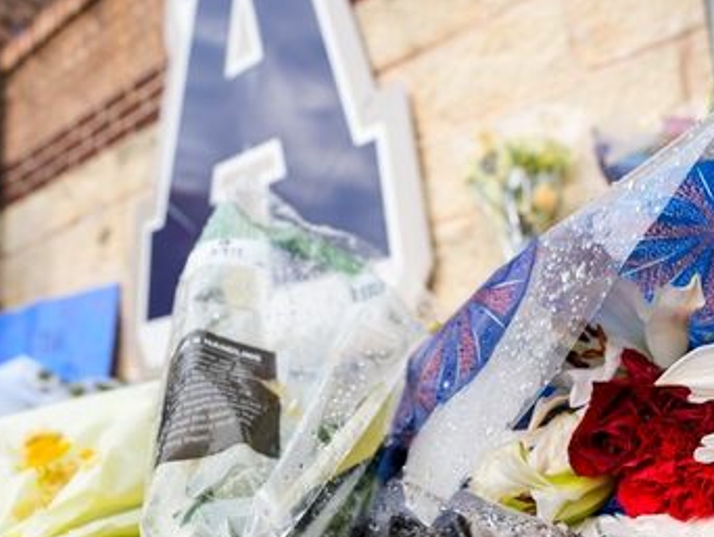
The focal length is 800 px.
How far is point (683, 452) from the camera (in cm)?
39.4
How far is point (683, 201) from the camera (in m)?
0.378
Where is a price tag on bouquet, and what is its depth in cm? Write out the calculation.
Position in the image: (218, 400)
Opposite edges: (163, 462), (257, 347)
Size in the image = √((257 − 163)² + (462 − 347)²) = 149 px
True size ≈ 8.9 cm
Distance = focal length × true size / size in the image = 800 × 8.9 / 149 = 47.8 cm
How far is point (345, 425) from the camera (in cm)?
47.8
